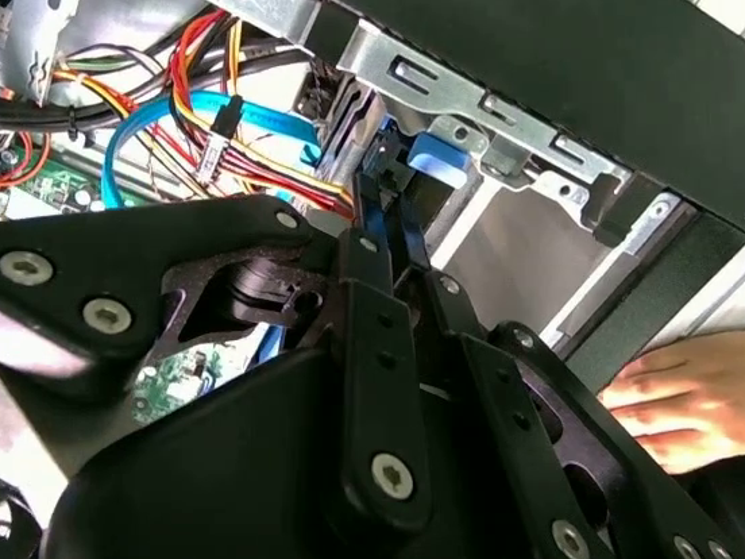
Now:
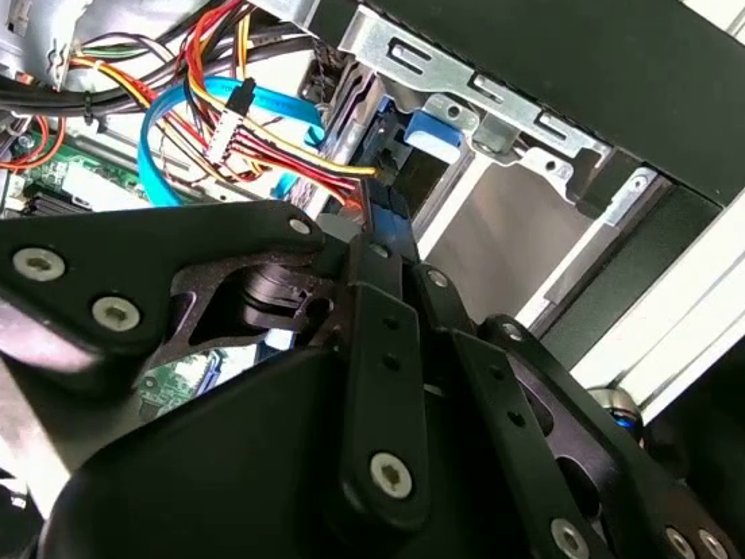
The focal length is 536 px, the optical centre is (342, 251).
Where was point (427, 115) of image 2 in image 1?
[432, 137]
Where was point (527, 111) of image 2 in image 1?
[541, 134]
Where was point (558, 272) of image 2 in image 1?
[572, 302]
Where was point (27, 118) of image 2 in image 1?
[9, 133]
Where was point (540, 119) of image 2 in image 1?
[556, 143]
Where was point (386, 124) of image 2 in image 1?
[387, 143]
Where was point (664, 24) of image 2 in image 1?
[693, 41]
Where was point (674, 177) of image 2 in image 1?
[698, 204]
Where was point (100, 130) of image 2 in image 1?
[87, 144]
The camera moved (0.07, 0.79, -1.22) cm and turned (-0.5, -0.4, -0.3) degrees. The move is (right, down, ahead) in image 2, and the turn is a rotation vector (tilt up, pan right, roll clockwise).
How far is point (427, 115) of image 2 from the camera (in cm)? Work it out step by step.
In image 1: (432, 137)
Lens distortion: small
With the camera's turn undone = (432, 137) rotated by (0.5, 0.4, 0.3) degrees = (437, 132)
Disparity in y = 132 - 115 = 17 px
Pixels from centre = 132 - 251 = -119 px
Depth = (focal length · move down - pixels from centre · move ahead) / disparity = (536 · 0.79 - (-119) · (-1.22)) / 17 = (423.44 - 145.18) / 17 = 278.26 / 17 = 16.4 cm
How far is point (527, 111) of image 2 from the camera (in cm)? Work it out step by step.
In image 1: (541, 134)
Lens distortion: small
With the camera's turn undone = (541, 134) rotated by (0.5, 0.4, 0.3) degrees = (546, 130)
Disparity in x = 546 - 527 = 19 px
Pixels from centre = 546 - 342 = 204 px
Depth = (focal length · move right - pixels from centre · move ahead) / disparity = (536 · 0.07 - 204 · (-1.22)) / 19 = (37.52 - (-248.88)) / 19 = 286.4 / 19 = 15.1 cm
